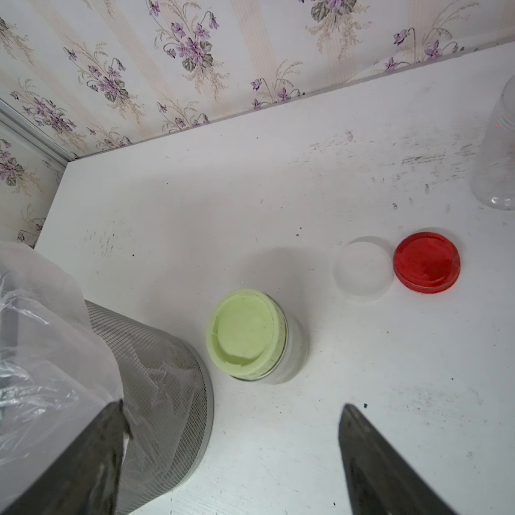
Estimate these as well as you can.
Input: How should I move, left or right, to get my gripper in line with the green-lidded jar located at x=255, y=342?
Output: Right.
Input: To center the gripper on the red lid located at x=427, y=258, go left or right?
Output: Right.
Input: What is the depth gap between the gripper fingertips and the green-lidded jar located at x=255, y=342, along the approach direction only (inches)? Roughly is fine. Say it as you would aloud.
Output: Six inches.
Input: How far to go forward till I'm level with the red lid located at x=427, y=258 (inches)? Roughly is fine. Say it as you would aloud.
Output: Nine inches.
